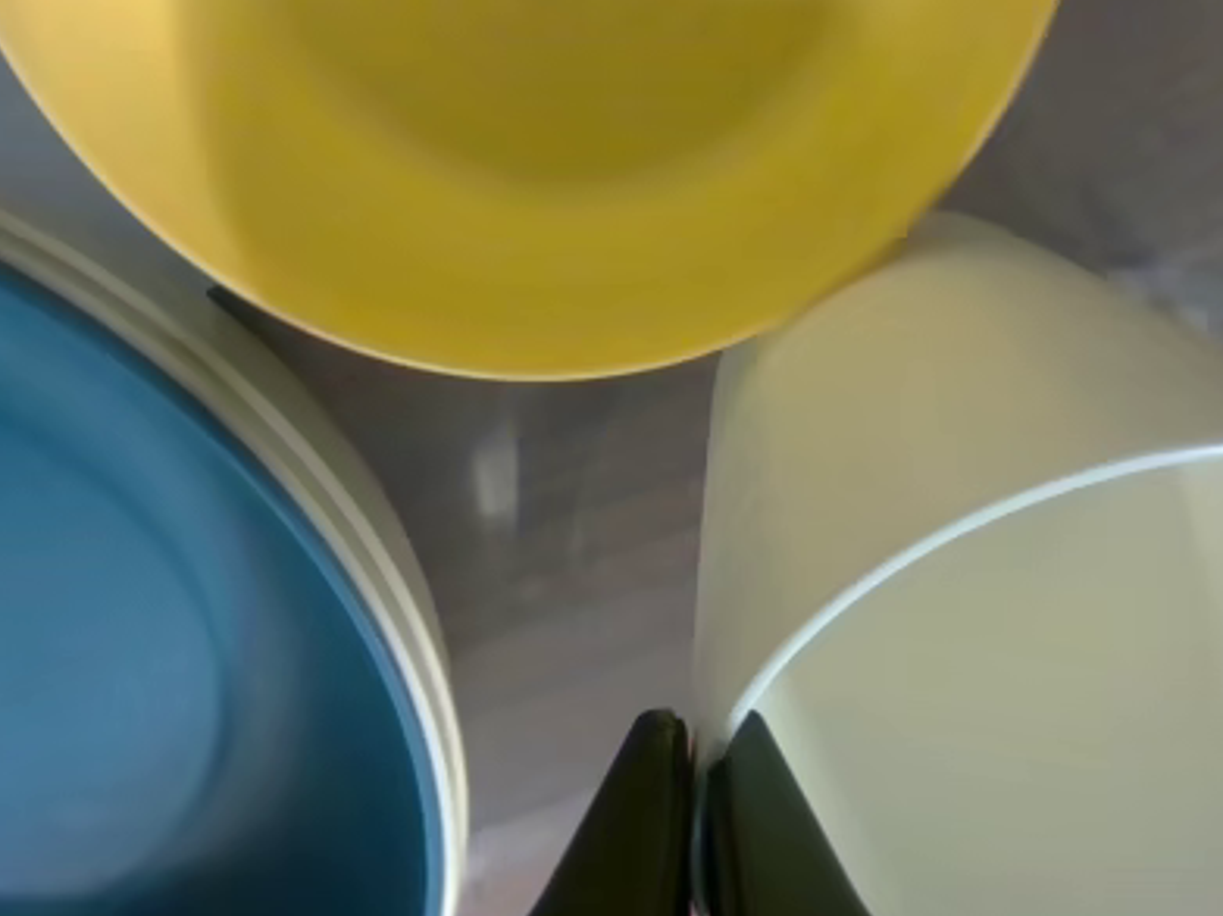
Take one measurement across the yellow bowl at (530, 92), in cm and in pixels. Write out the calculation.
Real span ≈ 10.8 cm
Edge pixels: (45, 107), (999, 107)
Span in pixels = 999 - 45 = 954 px
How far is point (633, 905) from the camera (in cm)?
6.0
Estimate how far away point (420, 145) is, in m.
0.15
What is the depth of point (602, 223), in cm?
14.6
